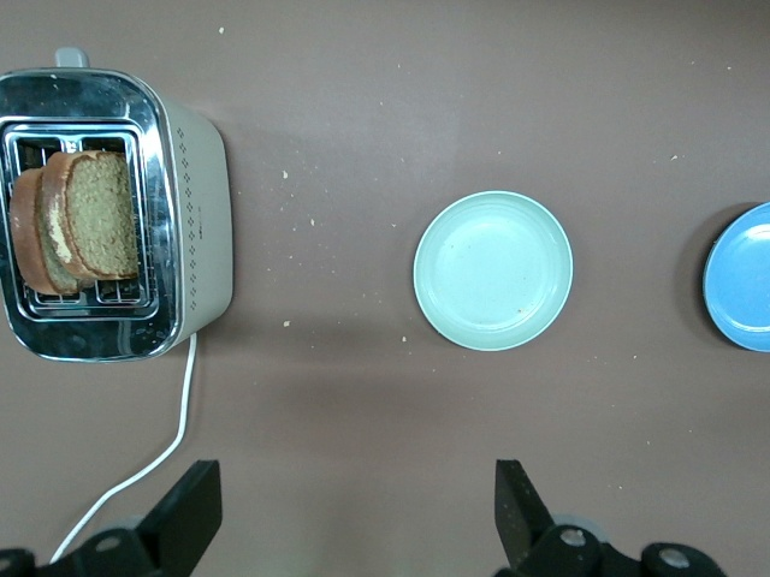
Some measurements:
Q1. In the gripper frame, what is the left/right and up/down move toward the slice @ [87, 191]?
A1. 22.8cm to the left, 12.5cm up

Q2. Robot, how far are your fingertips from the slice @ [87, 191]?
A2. approx. 33.5cm

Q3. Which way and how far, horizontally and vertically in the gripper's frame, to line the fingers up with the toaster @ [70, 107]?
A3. 24.6cm to the left, 19.3cm up

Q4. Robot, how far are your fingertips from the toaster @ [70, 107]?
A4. approx. 38.5cm

